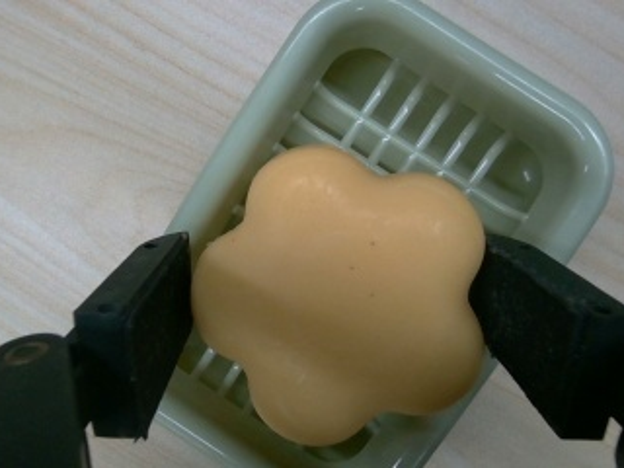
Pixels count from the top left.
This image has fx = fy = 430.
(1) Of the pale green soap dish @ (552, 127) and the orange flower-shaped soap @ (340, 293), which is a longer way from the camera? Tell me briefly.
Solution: I'd go with the pale green soap dish.
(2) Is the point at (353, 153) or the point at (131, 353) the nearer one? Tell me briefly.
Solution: Going with the point at (131, 353).
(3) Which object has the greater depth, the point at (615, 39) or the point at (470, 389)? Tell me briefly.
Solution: It's the point at (615, 39).
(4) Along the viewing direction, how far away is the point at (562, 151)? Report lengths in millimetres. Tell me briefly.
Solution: Approximately 106 millimeters.
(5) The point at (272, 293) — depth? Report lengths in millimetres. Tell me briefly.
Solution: It's roughly 73 millimeters from the lens.
